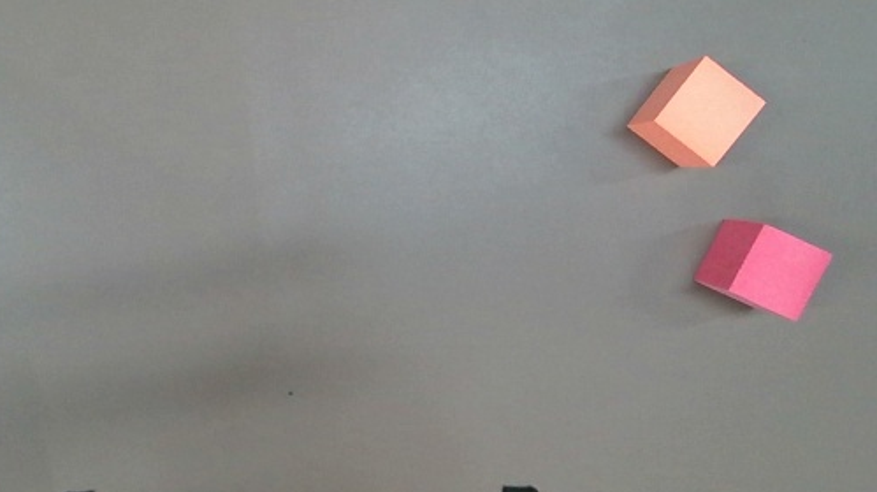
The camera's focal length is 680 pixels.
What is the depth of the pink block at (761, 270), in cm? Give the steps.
True size ≈ 6.2 cm
Edges: (747, 302), (779, 230)
Size in pixels = √((779 − 747)² + (302 − 230)²) = 79 px
Distance = focal length × true size ÷ size in pixels = 680 × 6.2 ÷ 79 = 53.4 cm
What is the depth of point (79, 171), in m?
0.60
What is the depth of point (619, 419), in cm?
61.3
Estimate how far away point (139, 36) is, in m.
0.58
